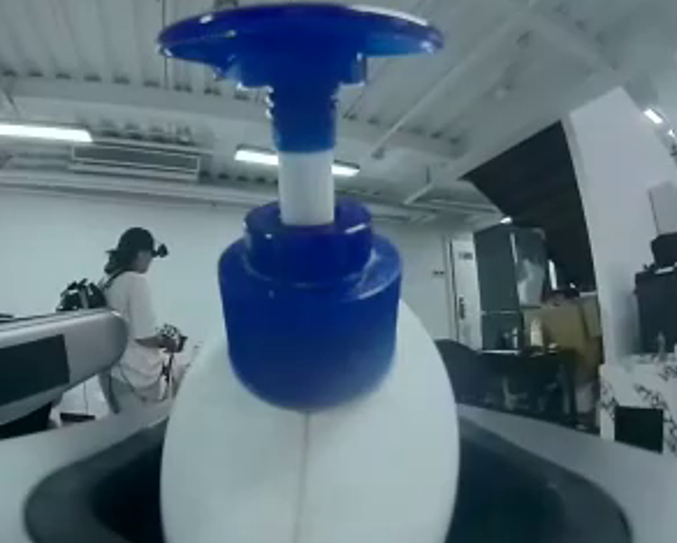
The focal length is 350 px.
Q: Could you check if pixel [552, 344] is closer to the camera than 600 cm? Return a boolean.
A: True
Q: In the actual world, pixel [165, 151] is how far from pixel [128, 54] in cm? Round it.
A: 111
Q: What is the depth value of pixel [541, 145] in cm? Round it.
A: 287
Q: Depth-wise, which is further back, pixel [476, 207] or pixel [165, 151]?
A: pixel [476, 207]
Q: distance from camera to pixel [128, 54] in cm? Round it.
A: 188
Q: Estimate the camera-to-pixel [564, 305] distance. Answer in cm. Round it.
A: 226
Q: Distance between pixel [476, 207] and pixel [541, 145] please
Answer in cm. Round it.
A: 161
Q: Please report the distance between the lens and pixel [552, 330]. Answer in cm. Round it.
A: 233
